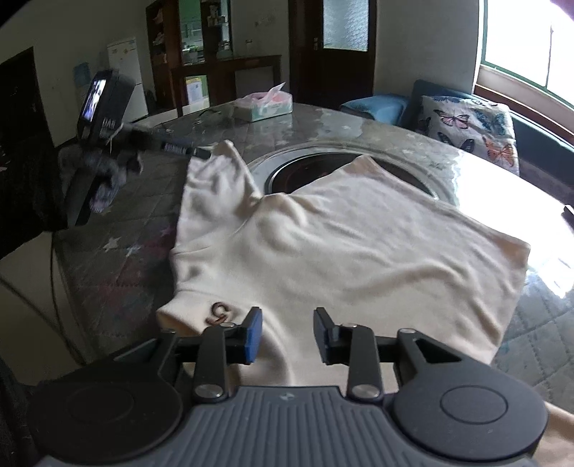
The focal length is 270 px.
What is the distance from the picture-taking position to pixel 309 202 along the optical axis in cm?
30.9

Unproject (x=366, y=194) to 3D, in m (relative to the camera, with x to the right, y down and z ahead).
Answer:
(0.102, -0.071, 0.331)

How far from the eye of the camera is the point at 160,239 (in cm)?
27.0

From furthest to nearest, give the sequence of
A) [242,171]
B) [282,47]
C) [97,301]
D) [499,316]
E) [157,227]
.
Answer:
[282,47] > [242,171] > [157,227] > [97,301] > [499,316]

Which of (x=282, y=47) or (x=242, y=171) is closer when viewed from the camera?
(x=242, y=171)

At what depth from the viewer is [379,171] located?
1.215 ft

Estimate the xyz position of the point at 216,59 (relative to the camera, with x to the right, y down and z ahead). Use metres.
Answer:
(-0.803, -2.133, 2.341)

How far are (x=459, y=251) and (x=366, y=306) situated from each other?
0.456 ft

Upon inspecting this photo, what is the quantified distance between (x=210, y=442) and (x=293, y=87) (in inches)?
108.81

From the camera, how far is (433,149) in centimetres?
46.7

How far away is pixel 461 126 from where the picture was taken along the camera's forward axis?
1.149 m

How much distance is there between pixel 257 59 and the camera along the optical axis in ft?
6.677

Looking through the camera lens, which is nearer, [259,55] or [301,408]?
[301,408]

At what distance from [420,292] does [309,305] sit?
0.099 meters

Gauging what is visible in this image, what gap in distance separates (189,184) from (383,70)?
203.2cm

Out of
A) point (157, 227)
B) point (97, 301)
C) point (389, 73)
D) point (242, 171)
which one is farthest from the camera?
point (389, 73)

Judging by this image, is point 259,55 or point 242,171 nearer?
point 242,171

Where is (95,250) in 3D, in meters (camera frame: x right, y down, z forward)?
(-0.233, 0.001, 0.260)

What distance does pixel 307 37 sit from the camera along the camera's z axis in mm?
1981

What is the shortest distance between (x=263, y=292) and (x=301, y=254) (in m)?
0.052

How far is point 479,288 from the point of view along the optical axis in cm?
20.6

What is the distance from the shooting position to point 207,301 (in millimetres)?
192

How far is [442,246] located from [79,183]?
0.417m
